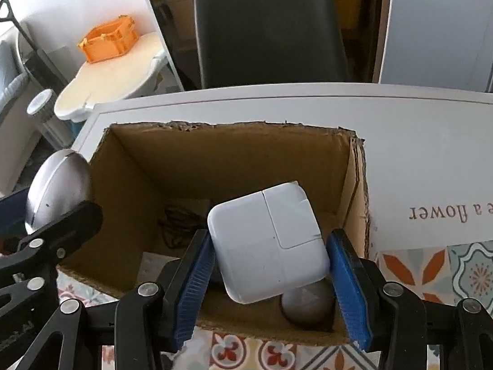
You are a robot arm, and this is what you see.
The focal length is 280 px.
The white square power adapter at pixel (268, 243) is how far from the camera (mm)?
105
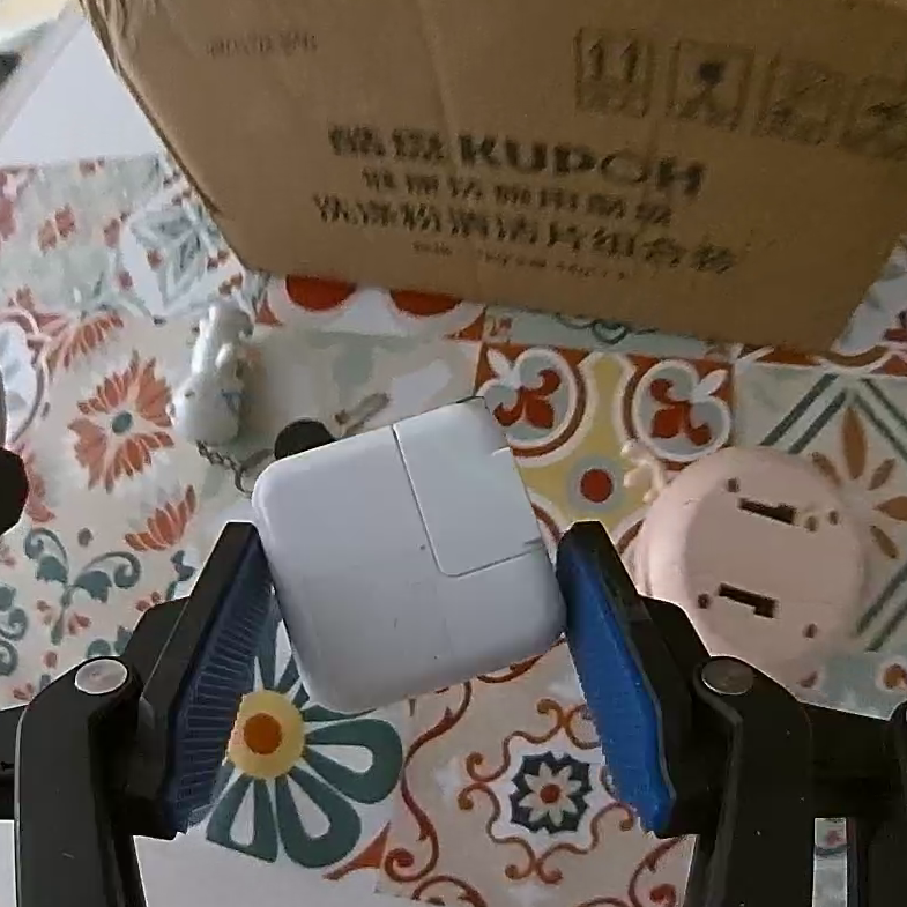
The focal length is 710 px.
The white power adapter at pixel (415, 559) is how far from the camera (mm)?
99
